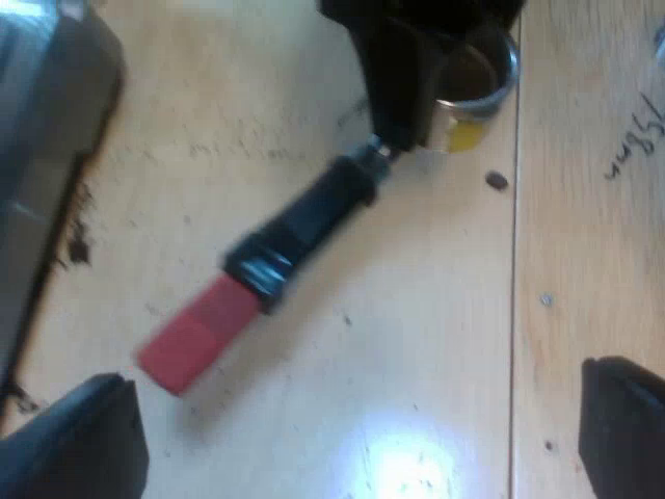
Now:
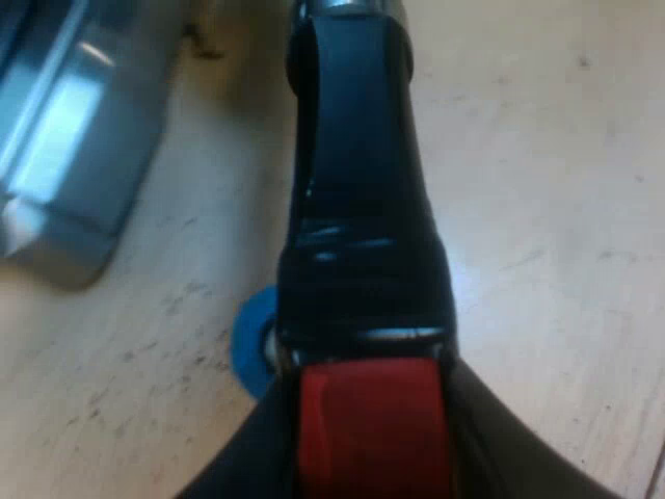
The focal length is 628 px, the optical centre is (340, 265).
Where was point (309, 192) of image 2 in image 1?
moved
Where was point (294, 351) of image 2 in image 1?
moved
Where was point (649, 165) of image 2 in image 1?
[415, 386]
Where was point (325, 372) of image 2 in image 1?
moved
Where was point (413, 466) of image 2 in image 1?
moved
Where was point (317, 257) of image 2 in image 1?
moved
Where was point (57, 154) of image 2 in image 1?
out of view
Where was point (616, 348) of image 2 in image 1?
out of view
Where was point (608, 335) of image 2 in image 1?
out of view
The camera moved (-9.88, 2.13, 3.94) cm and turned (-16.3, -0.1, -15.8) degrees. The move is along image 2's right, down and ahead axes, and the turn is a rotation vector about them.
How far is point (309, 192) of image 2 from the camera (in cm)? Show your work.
In image 1: it moved, so can't triangulate
Estimated depth ~ 10.6 cm
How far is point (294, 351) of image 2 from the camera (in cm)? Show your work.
In image 1: it moved, so can't triangulate
Estimated depth ~ 9.1 cm
